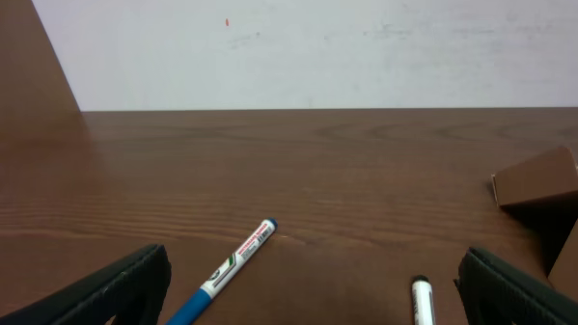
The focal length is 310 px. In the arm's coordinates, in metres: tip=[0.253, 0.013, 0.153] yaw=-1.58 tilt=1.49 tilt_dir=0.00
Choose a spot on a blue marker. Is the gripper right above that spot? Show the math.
Blue marker: pixel (200, 300)
Where the gripper would land: below the image
Error right in the image ≈ -0.098 m
Error up in the image ≈ 0.094 m
Image right, in the arm's axes = (cos(yaw), sin(yaw)) = (cos(-1.58), sin(-1.58)) = (-0.009, -1.000)
Image up, in the arm's axes = (-sin(yaw), cos(yaw)) = (1.000, -0.009)
Move = error right × image right + error up × image up = -0.098 × (-0.009, -1.000) + 0.094 × (1.000, -0.009) = (0.095, 0.097) m
Target = tip + move = (0.253, 0.013) + (0.095, 0.097) = (0.348, 0.110) m
Length of the move = √(0.095² + 0.097²) = 0.136 m
Lined up (within 0.02 m)? 0.136 ≥ 0.02, so no
